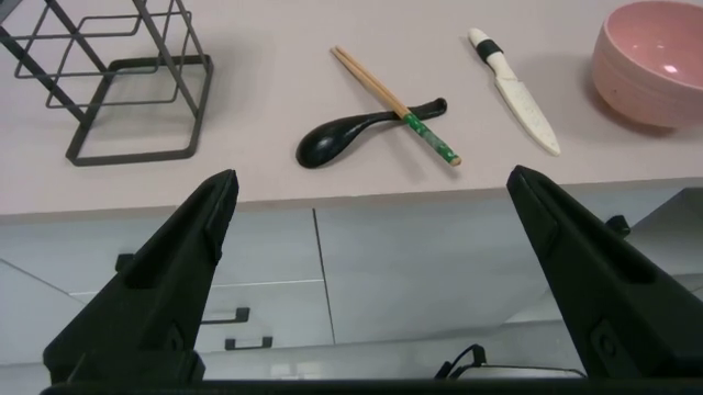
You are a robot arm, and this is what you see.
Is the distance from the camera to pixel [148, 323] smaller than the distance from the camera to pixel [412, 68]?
yes
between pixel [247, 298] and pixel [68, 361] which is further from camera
pixel [247, 298]
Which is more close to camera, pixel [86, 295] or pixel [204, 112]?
pixel [204, 112]
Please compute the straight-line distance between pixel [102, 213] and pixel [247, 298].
0.286 m
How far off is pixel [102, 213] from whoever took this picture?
0.320 m
